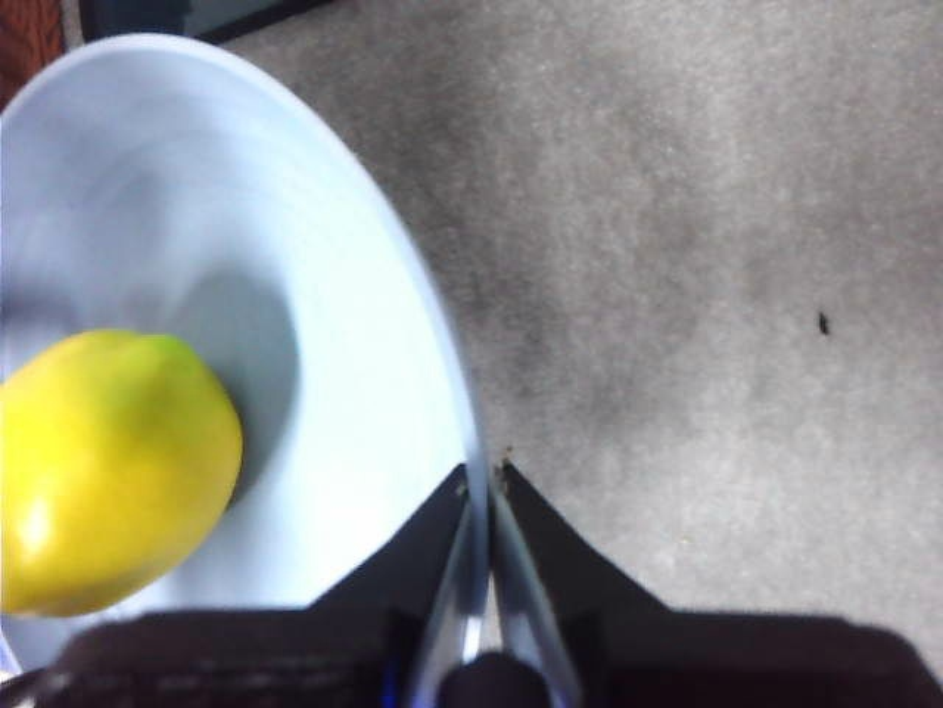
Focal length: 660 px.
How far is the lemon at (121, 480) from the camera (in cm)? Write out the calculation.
Physical size ≈ 6.8 cm
Edges: (121, 331), (121, 599)
Size in pixels = 599 − 331 = 268 px
Depth = focal length × physical size ÷ size in pixels = 660 × 6.8 ÷ 268 = 16.7 cm
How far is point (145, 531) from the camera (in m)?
0.16
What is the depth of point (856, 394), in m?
0.16
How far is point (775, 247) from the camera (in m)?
0.17
